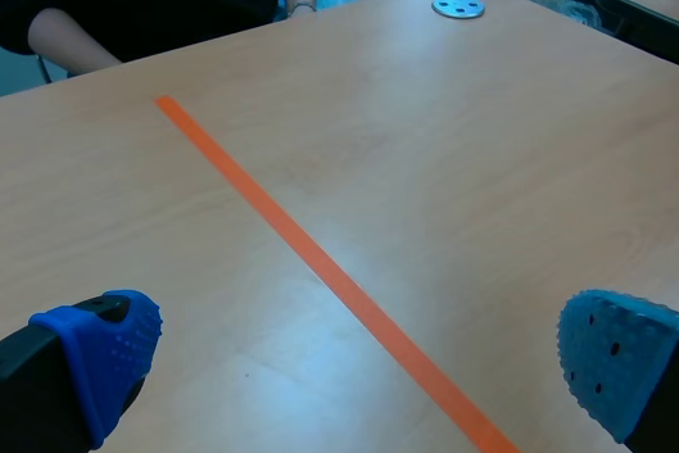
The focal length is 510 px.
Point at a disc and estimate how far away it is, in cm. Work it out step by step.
Pixel: (458, 7)
Edges: (431, 7), (484, 7)
Size in pixels = 484 - 431 = 53 px
Real size: about 7.9 cm
Distance from the camera = focal length * real size / size in pixels = 510 * 7.9 / 53 = 76.0 cm
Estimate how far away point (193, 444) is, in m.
0.311
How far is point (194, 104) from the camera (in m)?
0.545
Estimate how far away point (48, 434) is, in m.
0.083
